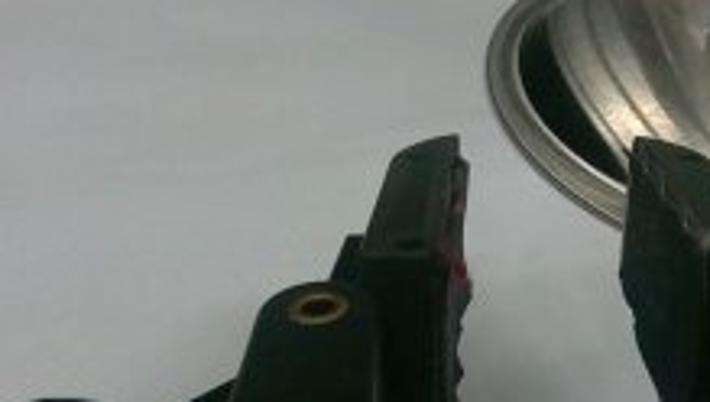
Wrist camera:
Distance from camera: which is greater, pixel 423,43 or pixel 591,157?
Of the two, pixel 423,43 and pixel 591,157, the farther is pixel 423,43.
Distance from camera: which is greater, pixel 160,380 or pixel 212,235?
Of the two, pixel 160,380 and pixel 212,235, the farther is pixel 212,235.
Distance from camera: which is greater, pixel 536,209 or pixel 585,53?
Of the two, pixel 536,209 and pixel 585,53, the farther is pixel 585,53.
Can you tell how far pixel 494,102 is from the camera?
From the lens, pixel 494,102 is about 18.8 centimeters away.
